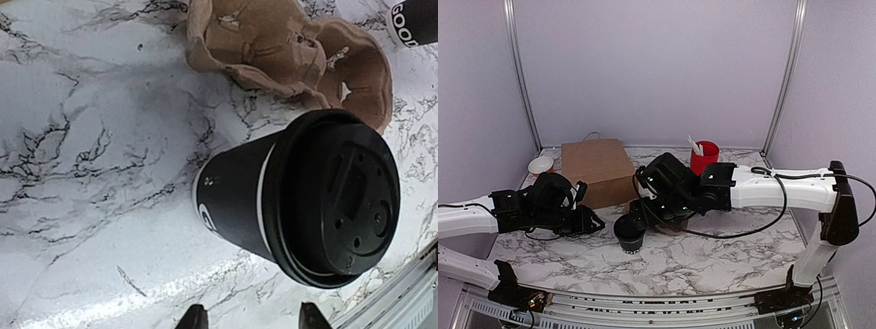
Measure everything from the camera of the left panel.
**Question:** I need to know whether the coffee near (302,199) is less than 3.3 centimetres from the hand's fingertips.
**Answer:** no

